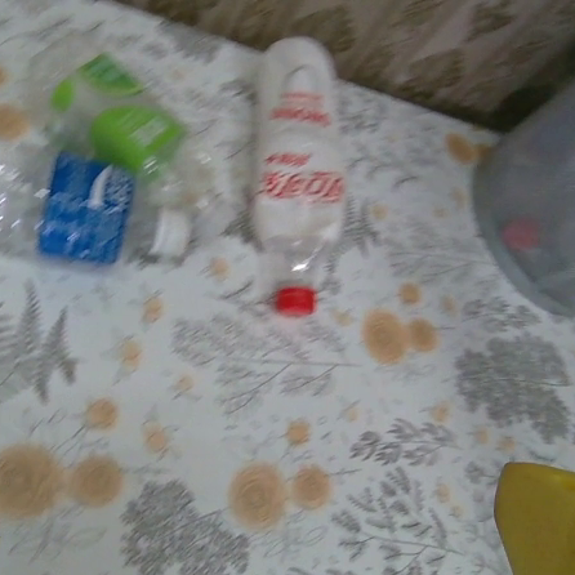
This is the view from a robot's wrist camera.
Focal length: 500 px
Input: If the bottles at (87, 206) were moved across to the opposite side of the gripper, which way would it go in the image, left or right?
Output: Right.
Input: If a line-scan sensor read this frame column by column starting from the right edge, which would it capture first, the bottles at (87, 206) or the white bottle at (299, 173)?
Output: The white bottle.
